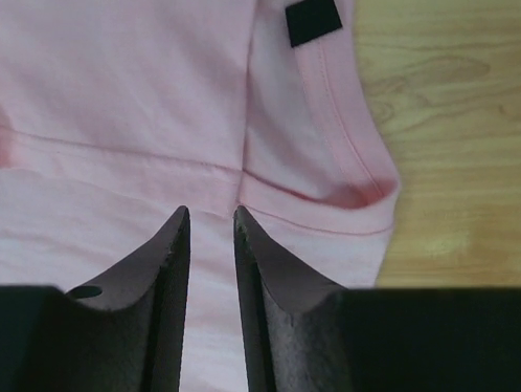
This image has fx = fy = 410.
A vertical line starts at the photo's centre and slides sideways. To reach a side edge without ever crossing the pink cloth at <109, 52>, which way should it slide, left or right? right
When the pink cloth at <109, 52> is dragged toward the photo's centre, which side of it trails, left or right? left
